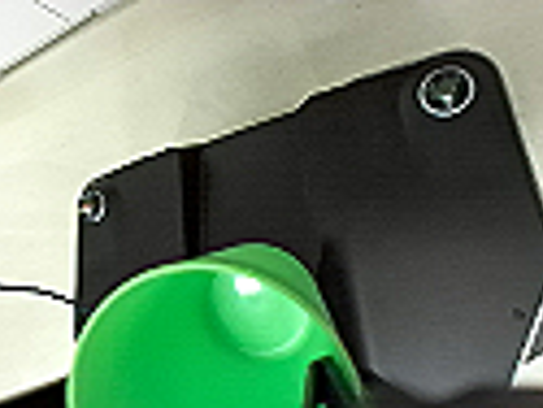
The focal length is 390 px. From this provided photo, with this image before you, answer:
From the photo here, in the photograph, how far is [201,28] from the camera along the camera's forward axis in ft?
3.042

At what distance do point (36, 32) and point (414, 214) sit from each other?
1.069 metres

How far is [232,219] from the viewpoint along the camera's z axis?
55.9 centimetres

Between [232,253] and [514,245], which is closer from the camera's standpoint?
[232,253]

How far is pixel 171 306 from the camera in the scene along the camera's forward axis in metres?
0.175

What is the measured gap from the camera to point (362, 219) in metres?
0.430

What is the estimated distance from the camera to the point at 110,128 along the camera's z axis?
1.032 m

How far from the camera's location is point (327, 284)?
16.91 inches

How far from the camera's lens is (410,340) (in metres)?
0.392

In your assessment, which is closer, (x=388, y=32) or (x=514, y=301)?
(x=514, y=301)

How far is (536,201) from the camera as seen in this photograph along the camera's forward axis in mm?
366

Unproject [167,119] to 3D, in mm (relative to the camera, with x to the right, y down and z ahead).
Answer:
(-251, -205, 951)

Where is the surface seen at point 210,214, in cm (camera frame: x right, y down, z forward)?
(-8.9, 1.6, 58.0)

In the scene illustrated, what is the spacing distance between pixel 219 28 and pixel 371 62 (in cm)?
37.4

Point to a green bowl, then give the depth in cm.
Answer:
(201, 336), 18.5 cm

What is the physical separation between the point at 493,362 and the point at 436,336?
5.1cm

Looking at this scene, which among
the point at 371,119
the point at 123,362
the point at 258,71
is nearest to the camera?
the point at 123,362

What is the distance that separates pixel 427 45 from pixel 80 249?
69.7cm
